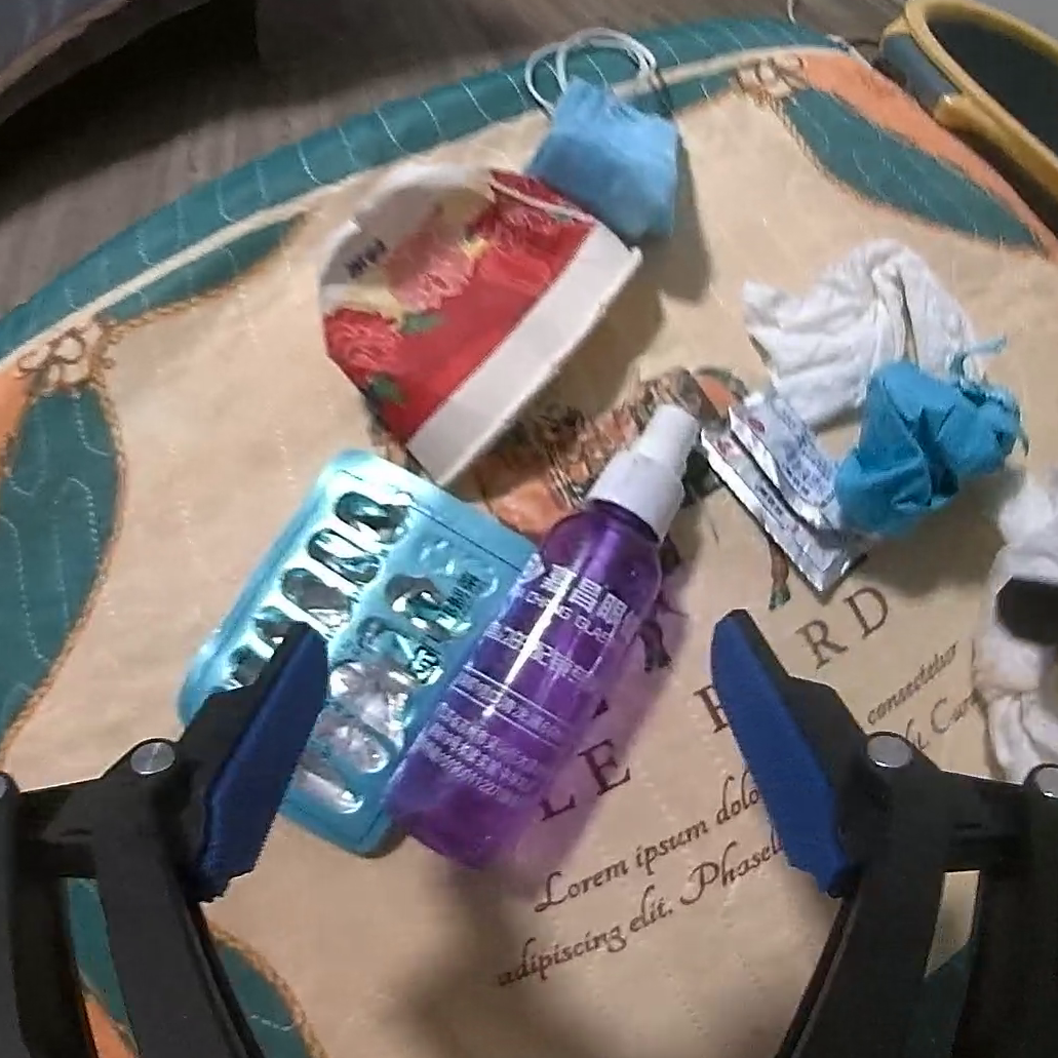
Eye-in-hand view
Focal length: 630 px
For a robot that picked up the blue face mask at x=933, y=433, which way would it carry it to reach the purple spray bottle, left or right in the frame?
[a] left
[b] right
[a] left
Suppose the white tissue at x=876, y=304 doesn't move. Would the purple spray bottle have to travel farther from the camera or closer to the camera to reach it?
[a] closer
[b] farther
[b] farther
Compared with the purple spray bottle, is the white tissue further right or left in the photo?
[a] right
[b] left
[a] right
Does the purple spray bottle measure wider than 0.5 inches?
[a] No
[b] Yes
[b] Yes
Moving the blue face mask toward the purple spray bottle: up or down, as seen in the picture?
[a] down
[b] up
[a] down
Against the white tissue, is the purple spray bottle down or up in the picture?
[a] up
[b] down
[b] down
